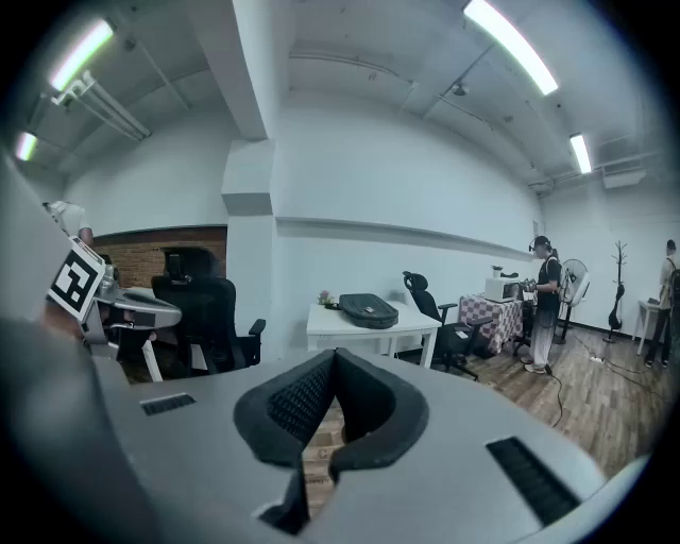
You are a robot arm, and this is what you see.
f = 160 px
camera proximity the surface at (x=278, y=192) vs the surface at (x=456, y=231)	the surface at (x=278, y=192)
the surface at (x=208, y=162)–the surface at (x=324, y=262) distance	1.56 m
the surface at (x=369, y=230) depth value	1.60 m
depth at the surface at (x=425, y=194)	1.54 m
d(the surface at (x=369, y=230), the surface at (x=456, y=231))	1.08 m
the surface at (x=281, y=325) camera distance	1.47 m
